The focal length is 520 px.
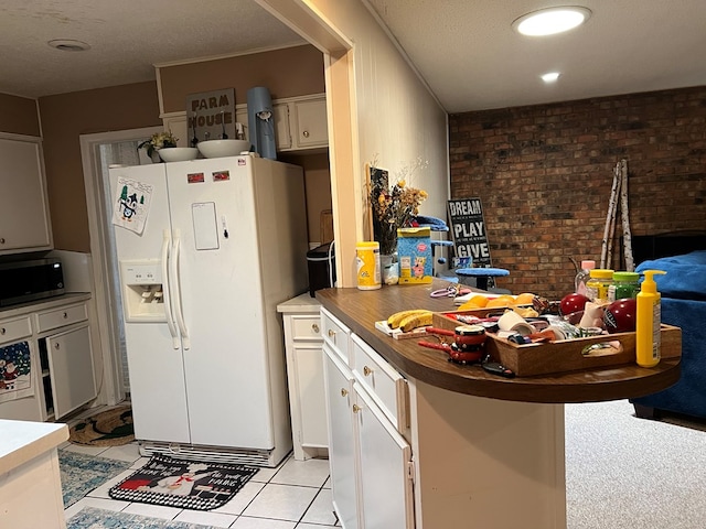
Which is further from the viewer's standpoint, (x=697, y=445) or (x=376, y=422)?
(x=697, y=445)

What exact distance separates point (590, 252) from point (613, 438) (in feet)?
10.3

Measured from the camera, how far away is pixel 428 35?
312 cm

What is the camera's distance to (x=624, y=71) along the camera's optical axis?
4.34m

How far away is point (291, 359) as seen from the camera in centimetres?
287

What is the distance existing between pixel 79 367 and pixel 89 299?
503mm

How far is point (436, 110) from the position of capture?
5.05 metres

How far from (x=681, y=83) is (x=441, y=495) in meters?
5.26

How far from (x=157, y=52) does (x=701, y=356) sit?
350cm

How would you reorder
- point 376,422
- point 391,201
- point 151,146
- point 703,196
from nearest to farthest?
point 376,422
point 391,201
point 151,146
point 703,196

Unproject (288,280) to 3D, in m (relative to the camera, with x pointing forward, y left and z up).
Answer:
(3.09, 0.38, -0.09)

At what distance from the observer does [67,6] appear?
2465mm

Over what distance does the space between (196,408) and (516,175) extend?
4.20m

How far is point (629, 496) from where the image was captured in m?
2.29

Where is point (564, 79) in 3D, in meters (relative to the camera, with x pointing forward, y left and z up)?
(4.52, -1.83, 1.60)

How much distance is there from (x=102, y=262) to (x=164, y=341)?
135cm

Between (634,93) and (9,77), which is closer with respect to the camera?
(9,77)

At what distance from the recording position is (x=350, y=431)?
1.82 m

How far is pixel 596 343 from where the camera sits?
1.01 metres

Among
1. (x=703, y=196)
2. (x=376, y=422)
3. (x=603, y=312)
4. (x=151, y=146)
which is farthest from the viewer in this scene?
(x=703, y=196)

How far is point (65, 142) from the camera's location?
3.91 metres

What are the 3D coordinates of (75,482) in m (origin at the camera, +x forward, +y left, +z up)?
(2.80, 1.49, -1.17)
